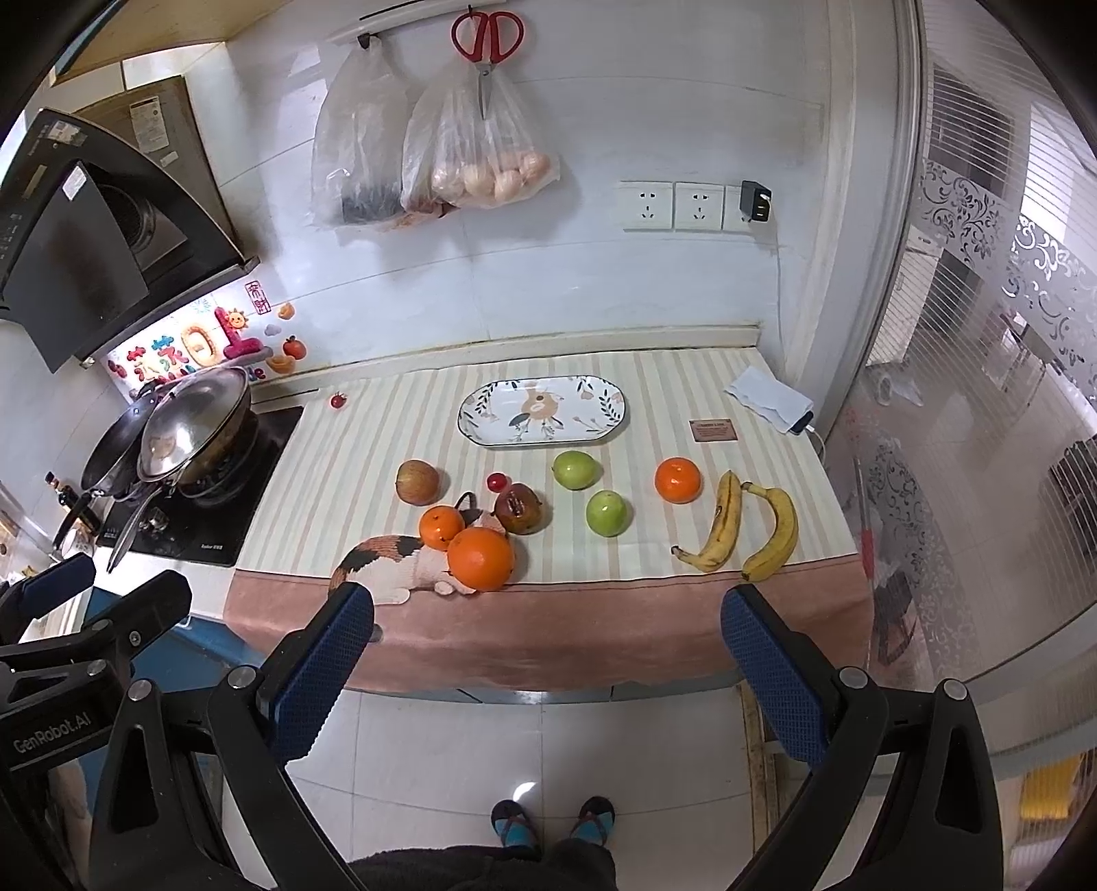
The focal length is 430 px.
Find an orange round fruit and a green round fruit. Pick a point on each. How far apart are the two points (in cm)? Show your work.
Orange round fruit: at (676, 478), depth ≈ 55.3 cm
Green round fruit: at (576, 471), depth ≈ 58.0 cm
Offset across the image ≈ 13.3 cm
Depth offset = 58.0 − 55.3 = 2.7 cm
Distance = √(offset across the image² + depth offset²) = √(13.3² + 2.7²) = 13.6 cm
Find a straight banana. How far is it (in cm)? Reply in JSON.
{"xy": [718, 549], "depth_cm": 49.1}
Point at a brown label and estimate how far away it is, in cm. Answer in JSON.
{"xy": [718, 428], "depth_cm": 65.6}
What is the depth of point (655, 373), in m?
0.764
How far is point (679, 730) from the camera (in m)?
0.993
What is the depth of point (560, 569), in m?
0.532
